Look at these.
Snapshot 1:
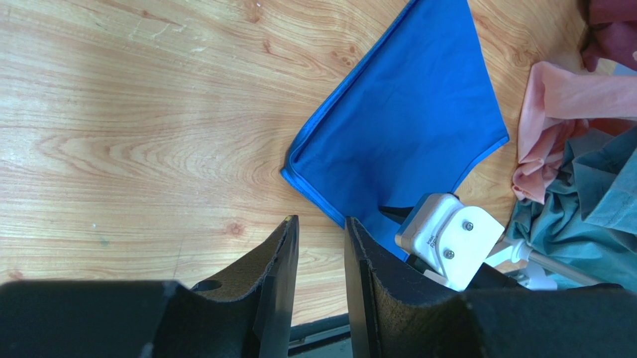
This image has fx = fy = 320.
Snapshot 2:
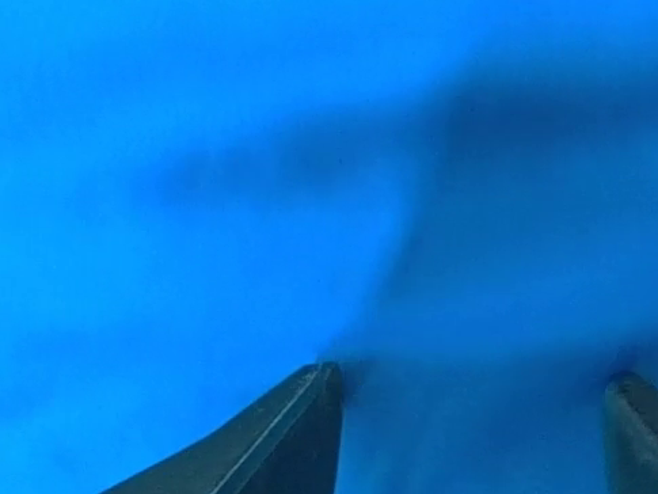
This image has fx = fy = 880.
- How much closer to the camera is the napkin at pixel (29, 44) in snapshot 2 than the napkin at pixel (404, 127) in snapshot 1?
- 18.5cm
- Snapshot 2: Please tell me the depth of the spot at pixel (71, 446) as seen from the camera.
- 17.2cm
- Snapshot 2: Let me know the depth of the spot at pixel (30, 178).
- 16.1cm
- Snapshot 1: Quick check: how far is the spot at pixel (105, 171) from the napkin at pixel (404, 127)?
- 26.8cm
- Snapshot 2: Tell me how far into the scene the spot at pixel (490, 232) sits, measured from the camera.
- 14.1cm
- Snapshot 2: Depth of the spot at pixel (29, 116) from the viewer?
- 15.9cm
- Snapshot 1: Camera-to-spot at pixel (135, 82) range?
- 18.9cm
